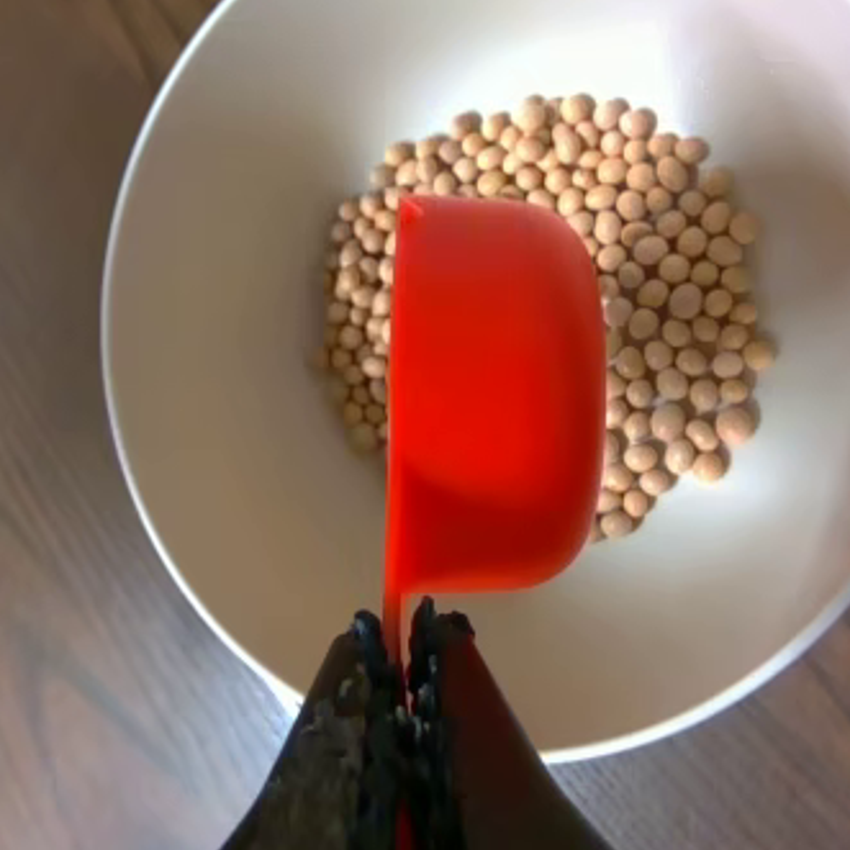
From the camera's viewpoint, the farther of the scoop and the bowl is the bowl.
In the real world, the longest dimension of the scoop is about 1.9 inches.
